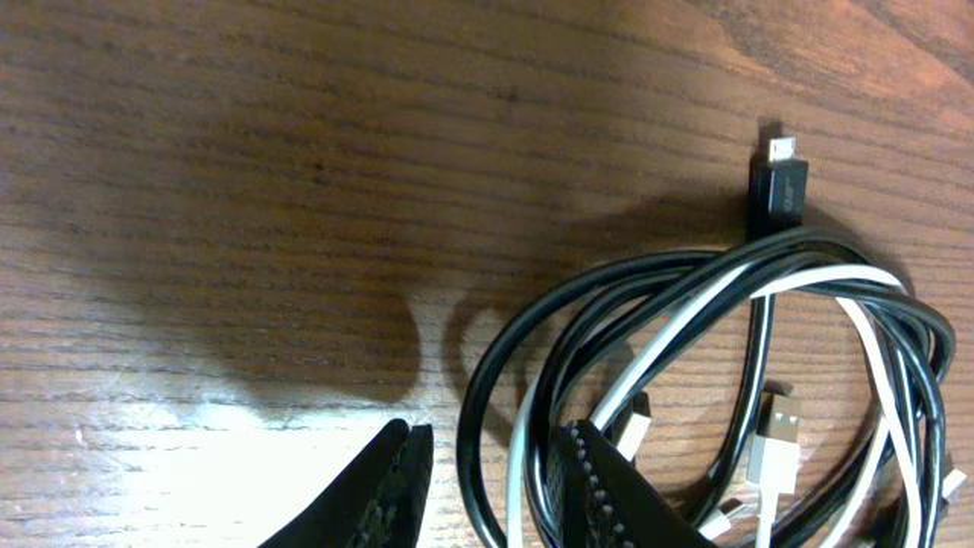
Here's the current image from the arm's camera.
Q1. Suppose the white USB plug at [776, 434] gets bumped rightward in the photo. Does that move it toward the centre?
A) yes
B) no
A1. B

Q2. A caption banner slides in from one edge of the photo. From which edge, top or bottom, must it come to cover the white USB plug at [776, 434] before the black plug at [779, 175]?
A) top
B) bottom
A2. B

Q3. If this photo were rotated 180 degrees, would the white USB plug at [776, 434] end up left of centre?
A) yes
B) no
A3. A

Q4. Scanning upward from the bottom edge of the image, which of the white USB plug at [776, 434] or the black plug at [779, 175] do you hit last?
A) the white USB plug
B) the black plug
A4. B

